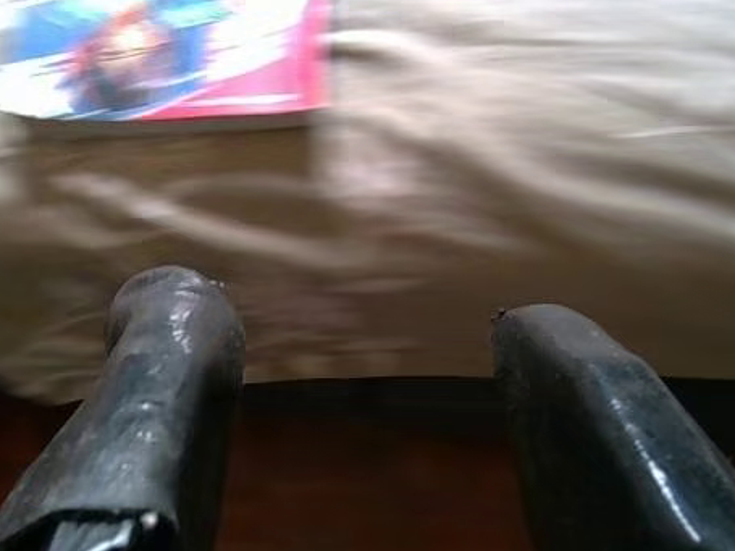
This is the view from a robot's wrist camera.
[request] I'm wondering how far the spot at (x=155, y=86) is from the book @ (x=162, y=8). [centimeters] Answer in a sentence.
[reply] Measured point to point, the book @ (x=162, y=8) and the spot at (x=155, y=86) are 4.1 cm apart.
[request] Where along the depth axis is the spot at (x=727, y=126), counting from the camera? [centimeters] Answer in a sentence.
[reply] The depth of the spot at (x=727, y=126) is 30.4 cm.
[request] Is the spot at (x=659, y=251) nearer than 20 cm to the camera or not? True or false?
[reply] false
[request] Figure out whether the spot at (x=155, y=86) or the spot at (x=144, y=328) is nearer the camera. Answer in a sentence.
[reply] In the depth comparison of the spot at (x=144, y=328) and the spot at (x=155, y=86), the closer one is the spot at (x=144, y=328).
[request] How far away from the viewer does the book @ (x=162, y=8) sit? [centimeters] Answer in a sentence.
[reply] The camera sees the book @ (x=162, y=8) at a depth of 29.3 cm.
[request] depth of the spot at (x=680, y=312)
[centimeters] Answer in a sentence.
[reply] Along the camera's viewing axis, the spot at (x=680, y=312) is 33.3 cm out.
